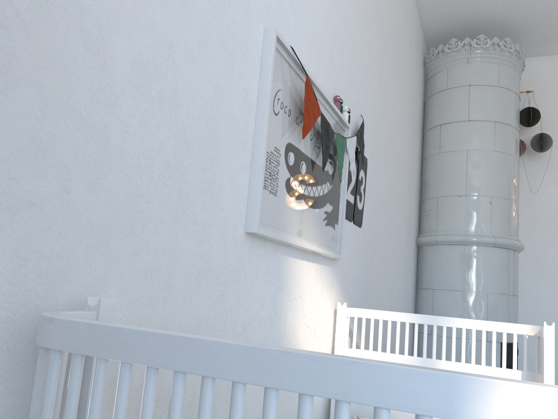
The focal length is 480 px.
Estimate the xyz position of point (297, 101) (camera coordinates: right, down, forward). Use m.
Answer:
(0.05, -0.30, 1.30)

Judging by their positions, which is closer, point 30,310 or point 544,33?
point 30,310

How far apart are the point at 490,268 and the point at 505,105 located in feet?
3.88

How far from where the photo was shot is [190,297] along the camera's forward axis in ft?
2.92

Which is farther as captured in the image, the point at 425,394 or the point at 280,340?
the point at 280,340

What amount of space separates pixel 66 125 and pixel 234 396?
0.42 metres

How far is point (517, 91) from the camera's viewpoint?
358cm

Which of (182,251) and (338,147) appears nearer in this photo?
(182,251)

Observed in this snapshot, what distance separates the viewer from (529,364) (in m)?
3.64

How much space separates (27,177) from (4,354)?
20 cm

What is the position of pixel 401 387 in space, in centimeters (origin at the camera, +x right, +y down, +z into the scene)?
(9, 13, 36)

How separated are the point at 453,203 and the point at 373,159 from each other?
4.65ft

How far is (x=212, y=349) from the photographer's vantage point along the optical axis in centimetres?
42

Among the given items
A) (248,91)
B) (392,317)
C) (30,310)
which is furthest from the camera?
(392,317)

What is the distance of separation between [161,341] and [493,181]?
3.36 m

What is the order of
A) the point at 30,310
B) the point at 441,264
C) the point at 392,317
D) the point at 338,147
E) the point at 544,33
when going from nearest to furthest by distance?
the point at 30,310 → the point at 338,147 → the point at 392,317 → the point at 441,264 → the point at 544,33

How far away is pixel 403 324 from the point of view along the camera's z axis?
315 cm

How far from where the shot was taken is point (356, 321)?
5.75 ft

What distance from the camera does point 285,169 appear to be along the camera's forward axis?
1233mm

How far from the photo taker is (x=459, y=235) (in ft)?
10.9

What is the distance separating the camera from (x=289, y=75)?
1.25 metres

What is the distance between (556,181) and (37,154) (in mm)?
4043

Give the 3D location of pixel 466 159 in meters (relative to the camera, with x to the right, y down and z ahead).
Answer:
(1.33, -0.38, 3.43)
